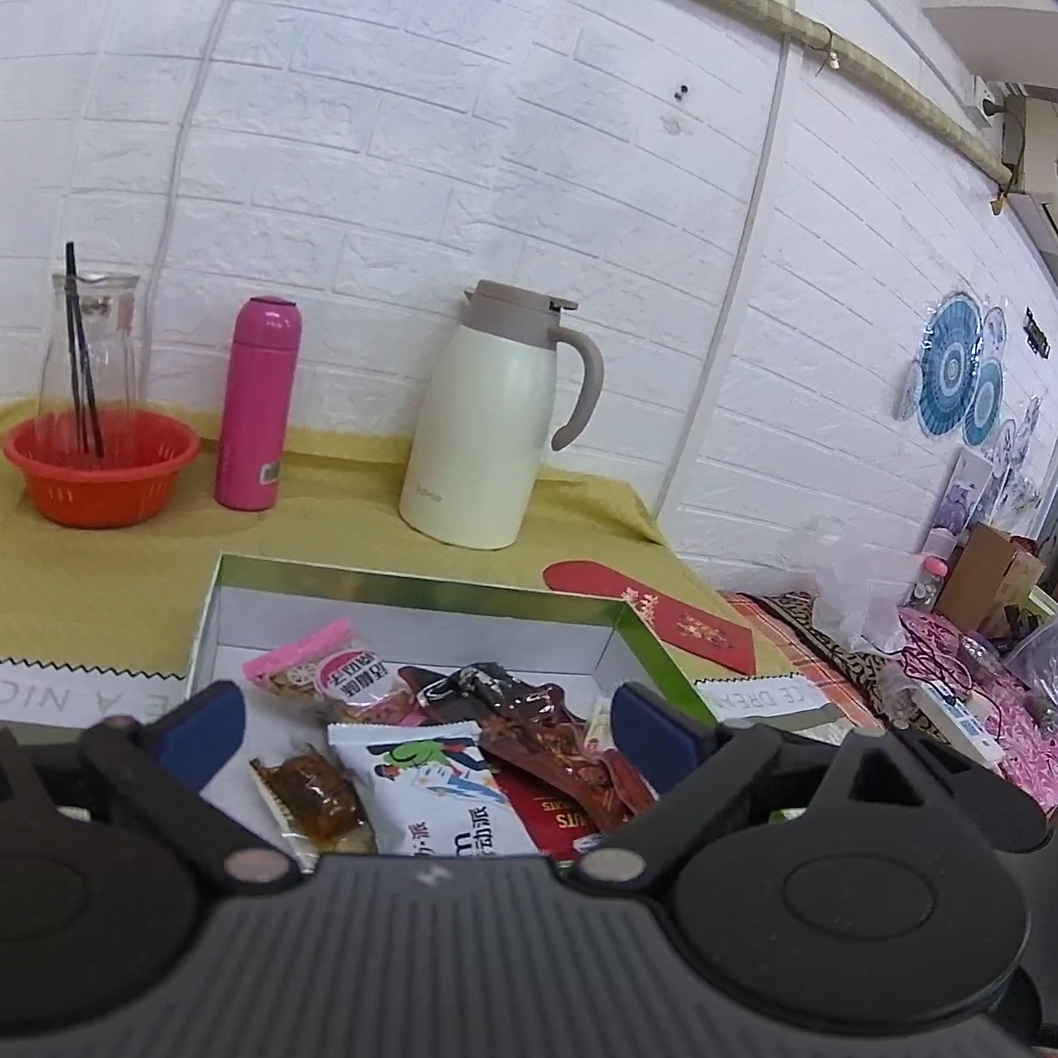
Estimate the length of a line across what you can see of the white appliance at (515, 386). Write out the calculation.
Actual span: about 25.7 cm
Endpoints: (454, 544), (550, 296)
Span in pixels = sqrt((550 - 454)^2 + (544 - 296)^2) = 266 px
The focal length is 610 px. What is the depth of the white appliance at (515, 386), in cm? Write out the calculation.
Depth = focal length * actual span / span in pixels = 610 * 25.7 / 266 = 58.9 cm
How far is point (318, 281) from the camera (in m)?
0.560
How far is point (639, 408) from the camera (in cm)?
72.3
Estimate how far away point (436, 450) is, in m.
0.582
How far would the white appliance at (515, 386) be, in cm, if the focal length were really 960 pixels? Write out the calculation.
Depth = focal length * actual span / span in pixels = 960 * 25.7 / 266 = 92.8 cm
